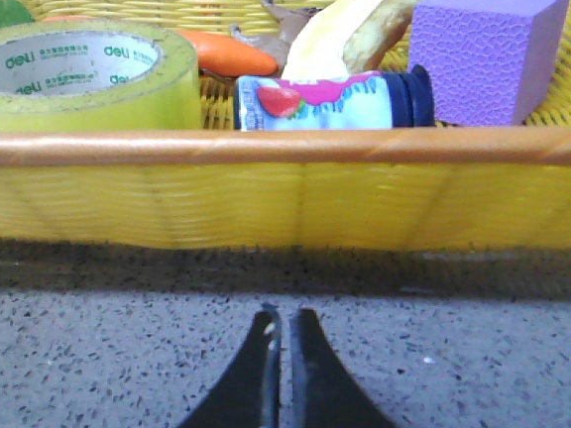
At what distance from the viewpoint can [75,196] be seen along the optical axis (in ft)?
0.494

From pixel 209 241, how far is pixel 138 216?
0.094 feet

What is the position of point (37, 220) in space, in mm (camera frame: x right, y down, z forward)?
(-85, 2, 167)

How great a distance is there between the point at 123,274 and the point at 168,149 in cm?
8.0

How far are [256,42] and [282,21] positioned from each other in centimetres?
3.2

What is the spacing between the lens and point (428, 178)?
0.450ft

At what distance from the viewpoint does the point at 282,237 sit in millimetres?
174

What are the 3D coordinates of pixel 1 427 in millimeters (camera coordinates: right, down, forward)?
(-81, 61, 139)

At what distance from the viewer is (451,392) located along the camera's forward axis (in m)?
0.149

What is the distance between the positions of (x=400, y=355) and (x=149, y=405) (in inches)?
3.16

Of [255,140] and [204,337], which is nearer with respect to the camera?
[255,140]

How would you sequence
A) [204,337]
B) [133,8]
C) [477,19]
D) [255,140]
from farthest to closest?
[133,8] > [477,19] > [204,337] > [255,140]

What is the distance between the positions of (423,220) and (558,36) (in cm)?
16.8

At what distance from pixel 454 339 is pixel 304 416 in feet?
0.353

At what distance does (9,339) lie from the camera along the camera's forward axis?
16.3cm

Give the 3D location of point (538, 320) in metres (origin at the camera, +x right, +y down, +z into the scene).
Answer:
(0.088, 0.037, 0.171)

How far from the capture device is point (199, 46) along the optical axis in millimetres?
285

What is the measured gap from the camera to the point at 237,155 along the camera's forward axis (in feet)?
0.412

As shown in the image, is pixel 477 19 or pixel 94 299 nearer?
pixel 94 299

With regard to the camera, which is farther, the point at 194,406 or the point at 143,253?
the point at 143,253

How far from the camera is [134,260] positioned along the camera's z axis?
0.634ft

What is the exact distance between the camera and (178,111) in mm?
201

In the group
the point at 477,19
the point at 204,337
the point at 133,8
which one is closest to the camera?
the point at 204,337
